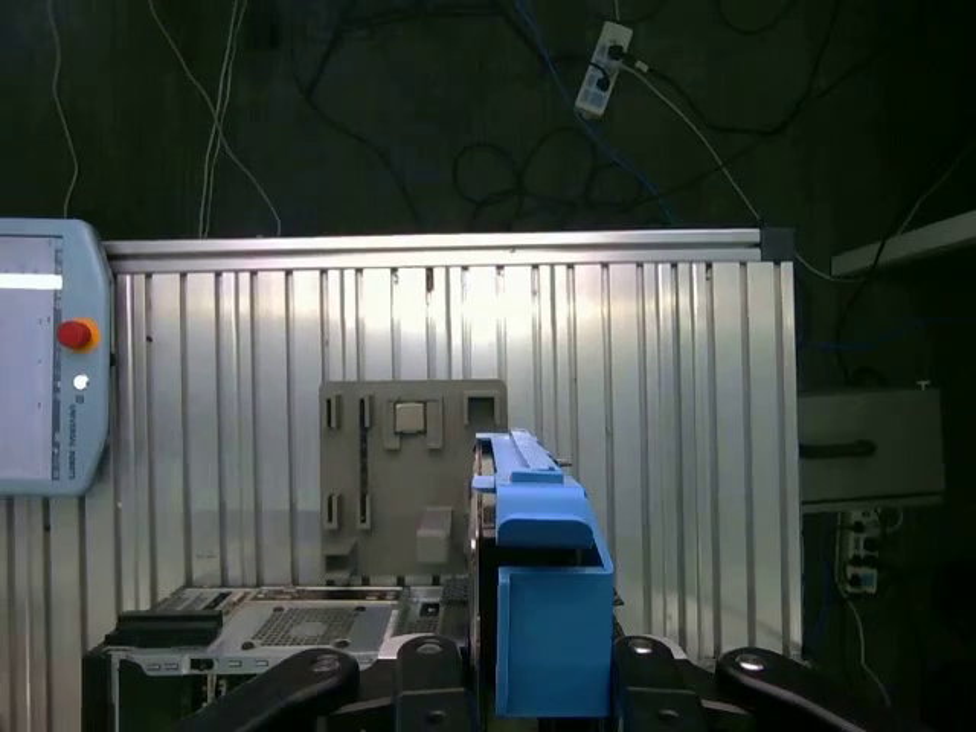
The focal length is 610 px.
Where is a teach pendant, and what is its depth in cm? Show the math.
Location: (46, 374)
Edges: (56, 220), (56, 494)
Size in the image = 494 - 220 = 274 px
Physical size ≈ 29.4 cm
Distance = focal length * physical size / size in the image = 610 * 29.4 / 274 = 65.5 cm
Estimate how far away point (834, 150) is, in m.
1.533
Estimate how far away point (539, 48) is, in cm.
151.2
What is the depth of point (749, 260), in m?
0.690
